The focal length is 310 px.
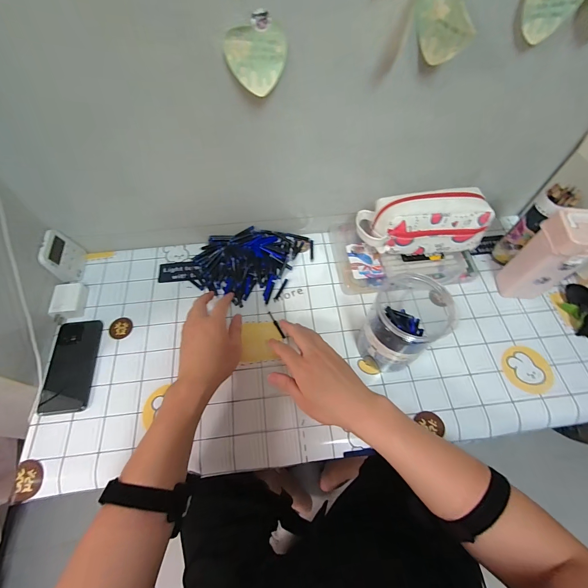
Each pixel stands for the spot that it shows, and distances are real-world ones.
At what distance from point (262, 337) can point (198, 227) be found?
268 millimetres

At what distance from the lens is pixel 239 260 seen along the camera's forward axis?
0.583 meters

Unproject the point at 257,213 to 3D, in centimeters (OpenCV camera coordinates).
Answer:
(-7.9, -17.1, 65.1)

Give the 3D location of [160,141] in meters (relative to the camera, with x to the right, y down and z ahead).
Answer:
(-0.212, -0.243, 0.486)

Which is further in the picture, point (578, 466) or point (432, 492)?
point (578, 466)

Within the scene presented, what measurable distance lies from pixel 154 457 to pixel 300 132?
0.563m

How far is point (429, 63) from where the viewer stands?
380 millimetres

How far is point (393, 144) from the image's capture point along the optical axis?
563 millimetres

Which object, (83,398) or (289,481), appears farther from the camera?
(289,481)

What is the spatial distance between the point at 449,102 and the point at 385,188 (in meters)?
0.179

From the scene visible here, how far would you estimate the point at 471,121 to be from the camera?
0.513m

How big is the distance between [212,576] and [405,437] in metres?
0.426

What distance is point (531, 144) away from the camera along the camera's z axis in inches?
21.60

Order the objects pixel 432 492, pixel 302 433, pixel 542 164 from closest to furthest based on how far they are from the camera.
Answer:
pixel 432 492
pixel 302 433
pixel 542 164

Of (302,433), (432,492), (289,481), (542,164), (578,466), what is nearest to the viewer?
(432,492)

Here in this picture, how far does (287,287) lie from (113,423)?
355 millimetres

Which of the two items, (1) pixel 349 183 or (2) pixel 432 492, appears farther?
(1) pixel 349 183

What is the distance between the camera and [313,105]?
536 millimetres

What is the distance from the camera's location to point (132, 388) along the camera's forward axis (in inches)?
19.14

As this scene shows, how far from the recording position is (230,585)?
0.484 metres

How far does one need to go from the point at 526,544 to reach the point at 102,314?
2.162 feet

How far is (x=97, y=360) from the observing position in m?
0.506

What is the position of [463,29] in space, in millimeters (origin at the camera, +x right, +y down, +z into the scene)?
(187, -292, 338)
